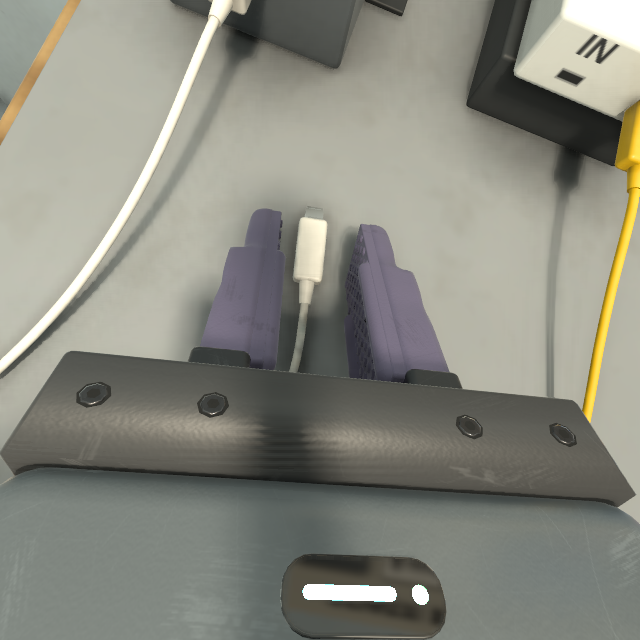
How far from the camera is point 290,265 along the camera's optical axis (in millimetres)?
180

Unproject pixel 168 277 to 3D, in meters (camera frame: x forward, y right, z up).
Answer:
(0.171, -0.067, 0.019)

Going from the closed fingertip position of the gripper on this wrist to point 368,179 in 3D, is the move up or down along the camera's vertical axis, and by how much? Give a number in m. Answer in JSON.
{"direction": "up", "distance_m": 0.042}

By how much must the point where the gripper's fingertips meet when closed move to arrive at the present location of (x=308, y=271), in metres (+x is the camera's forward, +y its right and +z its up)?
(0.021, -0.003, -0.006)

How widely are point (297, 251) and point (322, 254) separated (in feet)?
0.037

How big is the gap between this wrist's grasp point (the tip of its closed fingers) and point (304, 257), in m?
0.023

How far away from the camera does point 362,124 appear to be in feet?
0.647

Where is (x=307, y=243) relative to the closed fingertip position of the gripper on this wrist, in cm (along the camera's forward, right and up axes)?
(2.3, -0.4, 0.7)

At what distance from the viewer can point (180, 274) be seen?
0.172 meters

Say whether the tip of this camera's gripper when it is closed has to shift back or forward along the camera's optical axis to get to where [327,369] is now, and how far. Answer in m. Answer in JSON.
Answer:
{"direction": "forward", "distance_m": 0.023}

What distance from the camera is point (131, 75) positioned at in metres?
0.184

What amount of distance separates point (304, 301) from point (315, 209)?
1.76 inches

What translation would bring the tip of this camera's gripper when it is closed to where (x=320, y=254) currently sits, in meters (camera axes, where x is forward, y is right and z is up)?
(0.023, 0.002, 0.002)

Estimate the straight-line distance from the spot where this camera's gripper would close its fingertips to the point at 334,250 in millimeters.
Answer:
35

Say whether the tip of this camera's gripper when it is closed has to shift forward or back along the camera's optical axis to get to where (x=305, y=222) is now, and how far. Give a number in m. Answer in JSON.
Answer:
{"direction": "forward", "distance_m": 0.025}

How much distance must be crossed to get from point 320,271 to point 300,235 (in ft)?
0.062

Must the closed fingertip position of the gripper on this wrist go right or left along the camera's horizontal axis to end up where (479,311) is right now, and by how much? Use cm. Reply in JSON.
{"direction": "right", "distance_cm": 8.0}

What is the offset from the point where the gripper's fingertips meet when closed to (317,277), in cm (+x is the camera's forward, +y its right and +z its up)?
(2.1, 0.1, -0.9)

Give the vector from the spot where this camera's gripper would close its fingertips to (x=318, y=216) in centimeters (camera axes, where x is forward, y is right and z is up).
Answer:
(2.9, 0.1, 2.1)

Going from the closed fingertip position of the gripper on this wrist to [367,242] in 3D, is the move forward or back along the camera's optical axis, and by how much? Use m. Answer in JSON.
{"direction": "back", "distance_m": 0.018}
